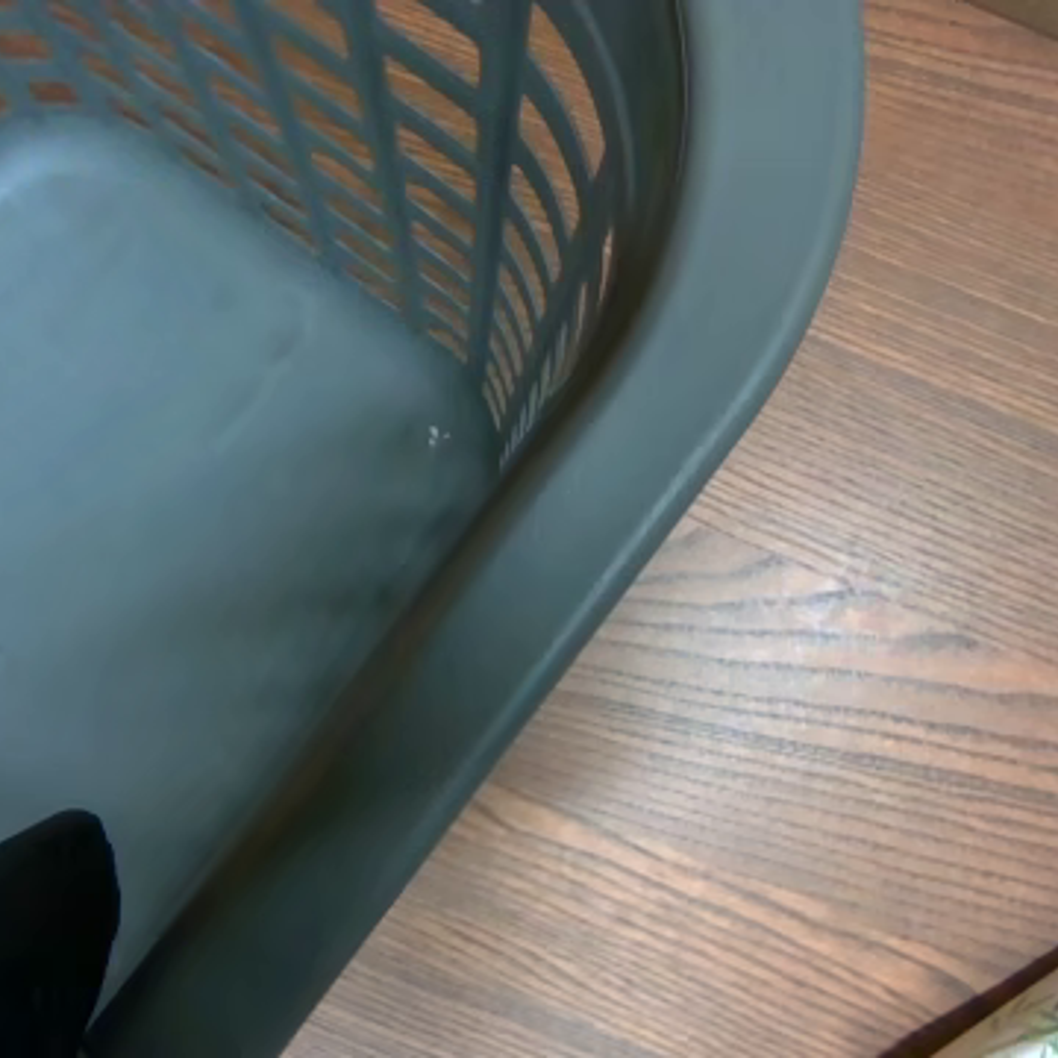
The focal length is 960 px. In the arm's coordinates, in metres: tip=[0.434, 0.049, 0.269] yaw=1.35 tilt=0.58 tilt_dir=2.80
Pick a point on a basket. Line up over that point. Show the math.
Basket: at (186, 298)
Where the gripper would land: (543, 701)
Error right in the image ≈ -0.139 m
Error up in the image ≈ 0.150 m
Image right, in the arm's axes = (cos(yaw), sin(yaw)) = (cos(1.35), sin(1.35)) = (0.219, 0.976)
Image up, in the arm's axes = (-sin(yaw), cos(yaw)) = (-0.976, 0.219)
Move = error right × image right + error up × image up = -0.139 × (0.219, 0.976) + 0.150 × (-0.976, 0.219) = (-0.177, -0.103) m
Target = tip + move = (0.434, 0.049) + (-0.177, -0.103) = (0.257, -0.054) m
Length of the move = √((-0.177)² + (-0.103)²) = 0.205 m
Lined up to begin with (within 0.02 m)? 0.205 ≥ 0.02, so no
